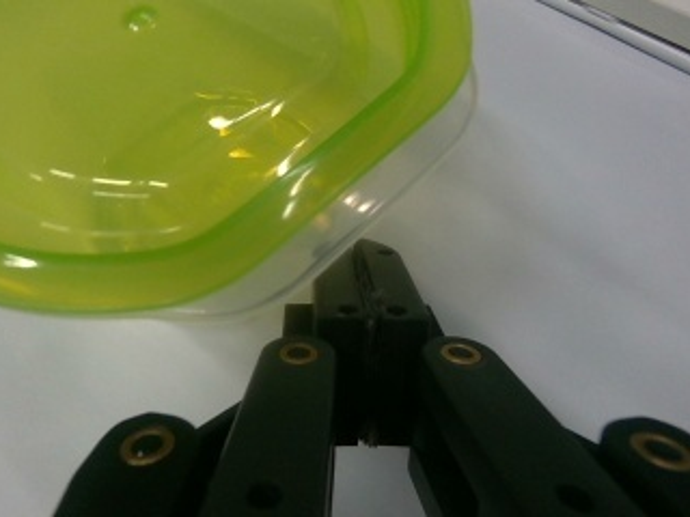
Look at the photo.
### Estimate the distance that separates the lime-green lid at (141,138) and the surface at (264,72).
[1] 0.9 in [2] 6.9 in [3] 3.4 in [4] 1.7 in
4

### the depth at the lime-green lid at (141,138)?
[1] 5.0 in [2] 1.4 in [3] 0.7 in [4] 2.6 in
1

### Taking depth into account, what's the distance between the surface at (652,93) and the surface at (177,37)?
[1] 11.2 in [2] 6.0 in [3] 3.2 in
2

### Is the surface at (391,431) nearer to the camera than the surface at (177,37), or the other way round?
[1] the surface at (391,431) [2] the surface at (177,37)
1

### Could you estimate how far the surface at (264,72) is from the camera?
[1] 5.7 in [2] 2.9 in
1

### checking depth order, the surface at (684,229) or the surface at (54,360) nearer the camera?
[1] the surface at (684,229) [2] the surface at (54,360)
2

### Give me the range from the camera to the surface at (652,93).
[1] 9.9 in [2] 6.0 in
2

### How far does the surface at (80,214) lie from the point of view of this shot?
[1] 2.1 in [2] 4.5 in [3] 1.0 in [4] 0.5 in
2

